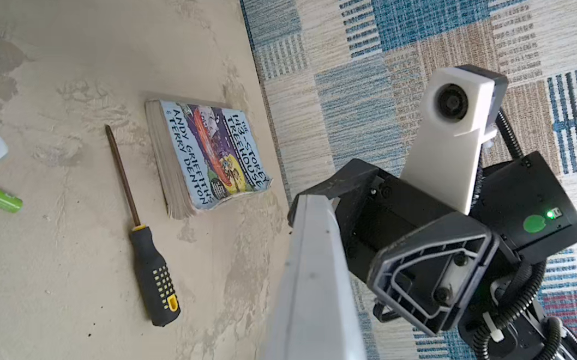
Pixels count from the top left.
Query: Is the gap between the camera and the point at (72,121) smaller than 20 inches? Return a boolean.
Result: True
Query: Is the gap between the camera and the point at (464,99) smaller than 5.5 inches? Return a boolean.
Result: False
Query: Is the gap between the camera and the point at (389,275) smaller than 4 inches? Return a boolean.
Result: False
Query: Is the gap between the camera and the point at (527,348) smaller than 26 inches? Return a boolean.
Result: True
